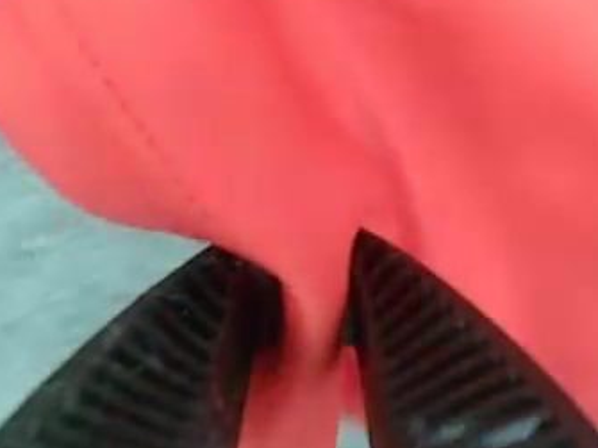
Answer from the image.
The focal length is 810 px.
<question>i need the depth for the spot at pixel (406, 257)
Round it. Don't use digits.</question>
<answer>Twelve centimetres.</answer>
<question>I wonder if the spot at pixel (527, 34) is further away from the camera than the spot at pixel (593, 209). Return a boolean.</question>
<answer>False</answer>
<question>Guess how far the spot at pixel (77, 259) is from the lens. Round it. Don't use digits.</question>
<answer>Nineteen centimetres.</answer>
